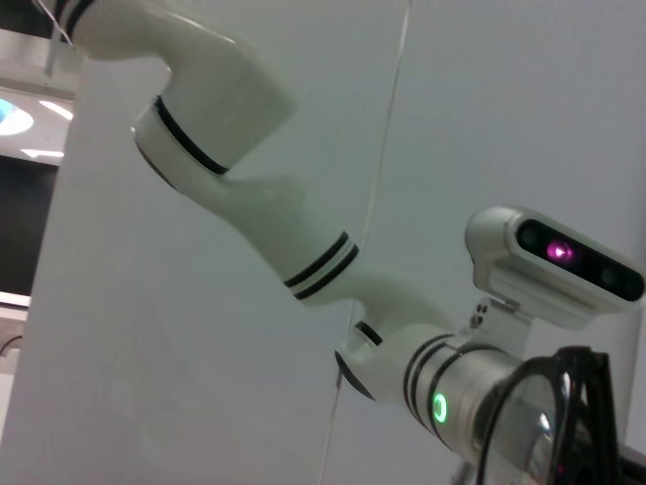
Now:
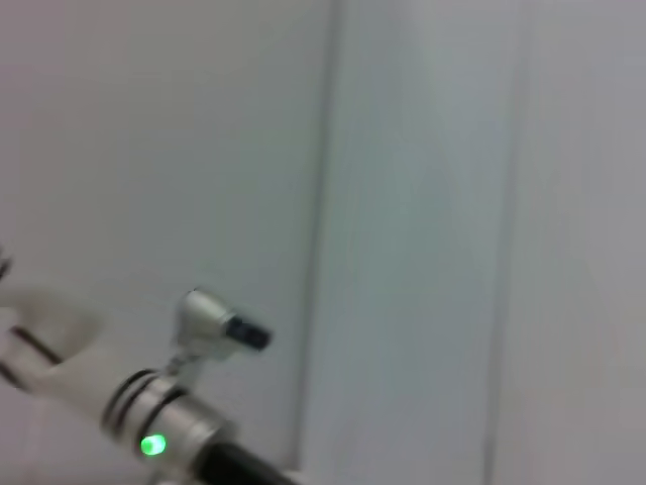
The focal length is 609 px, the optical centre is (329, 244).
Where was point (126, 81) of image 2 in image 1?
[420, 114]
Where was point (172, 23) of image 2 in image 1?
[470, 55]
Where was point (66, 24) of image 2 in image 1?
[369, 61]
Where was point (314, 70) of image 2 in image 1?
[626, 99]
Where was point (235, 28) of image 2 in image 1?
[538, 57]
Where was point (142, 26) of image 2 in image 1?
[441, 60]
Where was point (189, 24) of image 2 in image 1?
[488, 55]
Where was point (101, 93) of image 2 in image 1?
[395, 127]
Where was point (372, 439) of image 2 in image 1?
out of view
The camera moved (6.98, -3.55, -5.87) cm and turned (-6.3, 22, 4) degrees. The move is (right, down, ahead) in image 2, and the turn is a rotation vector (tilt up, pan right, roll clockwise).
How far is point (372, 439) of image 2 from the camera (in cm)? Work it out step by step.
In image 1: out of view, so can't triangulate
Estimated depth ≈ 81.2 cm
